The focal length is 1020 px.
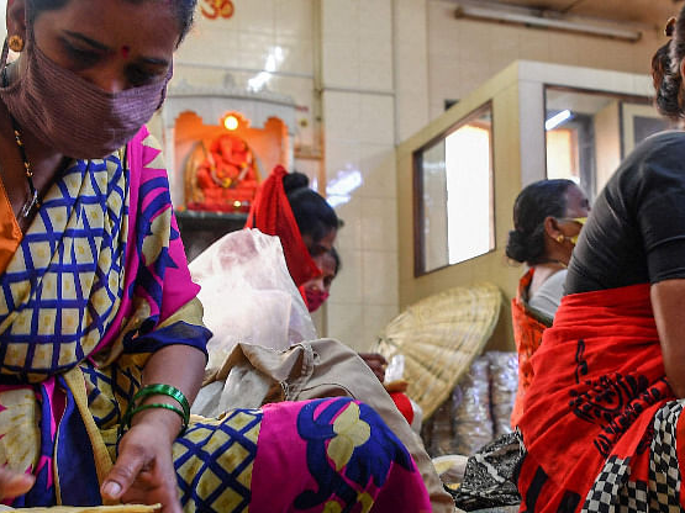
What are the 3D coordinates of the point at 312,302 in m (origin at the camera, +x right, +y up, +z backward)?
(-0.11, -0.18, -4.00)

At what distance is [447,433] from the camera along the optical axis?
5.34 m

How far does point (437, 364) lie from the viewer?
218 inches

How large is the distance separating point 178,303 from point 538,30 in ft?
25.0

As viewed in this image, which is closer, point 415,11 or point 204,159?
point 204,159

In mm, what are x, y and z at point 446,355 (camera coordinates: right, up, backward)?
(567, -544, -5533)

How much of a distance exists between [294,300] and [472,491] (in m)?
0.85

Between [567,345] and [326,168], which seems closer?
[567,345]

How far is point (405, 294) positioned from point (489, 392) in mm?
2524

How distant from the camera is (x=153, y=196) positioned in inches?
71.1

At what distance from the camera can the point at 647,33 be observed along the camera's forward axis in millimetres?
9047

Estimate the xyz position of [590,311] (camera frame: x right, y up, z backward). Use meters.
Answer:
(0.50, -0.11, -2.01)

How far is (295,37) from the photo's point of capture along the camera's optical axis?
26.8 feet

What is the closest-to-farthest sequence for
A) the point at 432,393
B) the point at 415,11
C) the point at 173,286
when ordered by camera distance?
1. the point at 173,286
2. the point at 432,393
3. the point at 415,11

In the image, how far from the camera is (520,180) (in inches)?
228

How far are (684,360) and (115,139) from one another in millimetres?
1022

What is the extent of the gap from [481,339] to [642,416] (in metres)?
3.60

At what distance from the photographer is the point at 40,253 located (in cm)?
156

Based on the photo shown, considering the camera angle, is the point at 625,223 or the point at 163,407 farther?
the point at 625,223

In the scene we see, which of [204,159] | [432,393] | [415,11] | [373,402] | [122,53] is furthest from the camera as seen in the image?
[415,11]

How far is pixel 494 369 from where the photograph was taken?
215 inches

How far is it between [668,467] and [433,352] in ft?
13.0

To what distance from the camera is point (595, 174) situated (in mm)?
6093
